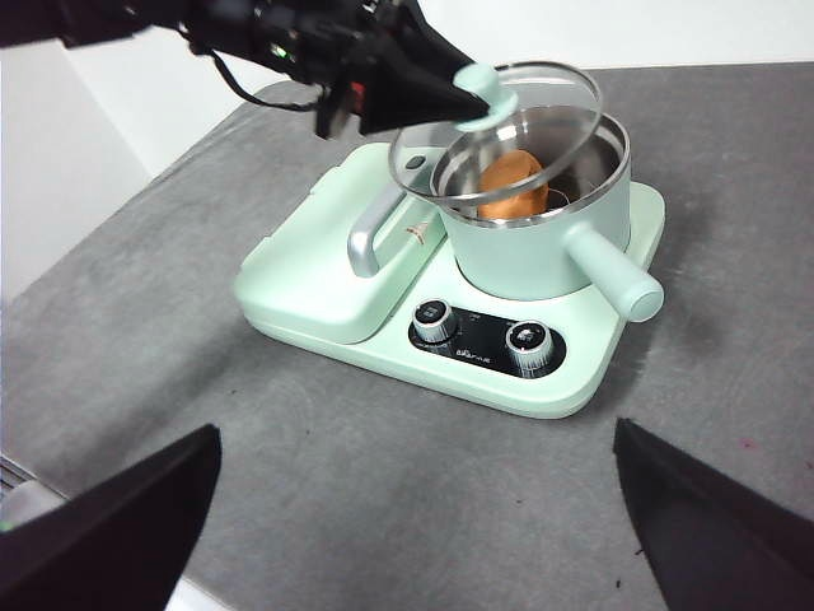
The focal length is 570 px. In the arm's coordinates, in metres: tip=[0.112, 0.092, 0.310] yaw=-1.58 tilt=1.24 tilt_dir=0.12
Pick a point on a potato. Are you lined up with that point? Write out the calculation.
Potato: pixel (511, 187)
Spot straight below the gripper: below the image
Gap right in the image: about 0.027 m
Gap up in the image: about 0.304 m
Image right, in the arm's axes = (cos(yaw), sin(yaw)) = (cos(-1.58), sin(-1.58)) = (-0.009, -1.000)
Image up, in the arm's axes = (-sin(yaw), cos(yaw)) = (1.000, -0.009)
Move = gap right * image right + gap up * image up = 0.027 * (-0.009, -1.000) + 0.304 * (1.000, -0.009) = (0.304, -0.030) m
Goal = tip + move = (0.112, 0.092) + (0.304, -0.030) = (0.416, 0.062) m
Length of the move = sqrt(0.304^2 + (-0.030)^2) = 0.305 m
Lined up (within 0.02 m)? 0.305 >= 0.02, so no
